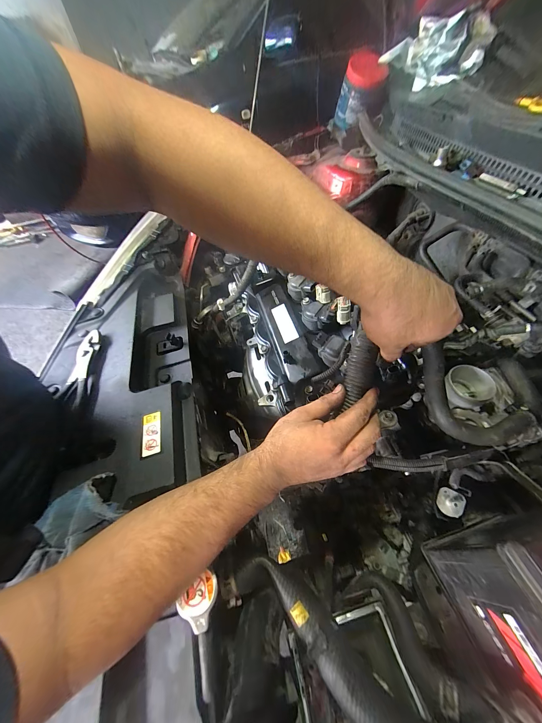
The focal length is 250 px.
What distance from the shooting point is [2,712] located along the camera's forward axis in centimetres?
15.1

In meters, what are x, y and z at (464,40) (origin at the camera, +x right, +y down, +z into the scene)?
(0.380, -0.632, 0.491)

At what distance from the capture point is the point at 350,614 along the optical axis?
32.8cm

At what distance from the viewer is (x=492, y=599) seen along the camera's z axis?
0.241 meters

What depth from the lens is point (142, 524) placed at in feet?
0.785

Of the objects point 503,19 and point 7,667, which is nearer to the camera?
point 7,667

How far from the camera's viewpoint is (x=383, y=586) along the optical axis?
0.325 meters

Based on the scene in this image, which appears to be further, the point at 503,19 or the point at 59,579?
the point at 503,19

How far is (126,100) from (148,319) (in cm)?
42.9

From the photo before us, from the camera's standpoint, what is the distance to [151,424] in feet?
1.236

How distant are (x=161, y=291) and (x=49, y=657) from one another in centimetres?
59.8

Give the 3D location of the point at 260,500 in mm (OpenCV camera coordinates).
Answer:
(-11, 141, 258)

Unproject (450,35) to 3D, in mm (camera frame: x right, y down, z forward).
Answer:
(356, -650, 499)

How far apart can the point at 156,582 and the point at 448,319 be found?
33.1 cm

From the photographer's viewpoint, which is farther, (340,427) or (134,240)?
(134,240)

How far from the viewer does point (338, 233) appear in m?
0.176

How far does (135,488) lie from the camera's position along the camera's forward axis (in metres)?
0.328

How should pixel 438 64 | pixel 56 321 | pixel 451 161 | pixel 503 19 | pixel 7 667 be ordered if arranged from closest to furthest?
pixel 7 667
pixel 451 161
pixel 503 19
pixel 438 64
pixel 56 321

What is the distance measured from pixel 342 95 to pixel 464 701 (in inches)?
41.97

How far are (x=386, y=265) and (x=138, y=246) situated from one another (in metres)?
0.664

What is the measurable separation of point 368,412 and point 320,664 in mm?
253

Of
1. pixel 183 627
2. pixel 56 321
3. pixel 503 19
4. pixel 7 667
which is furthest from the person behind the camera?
pixel 56 321

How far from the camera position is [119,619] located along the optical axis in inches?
7.86
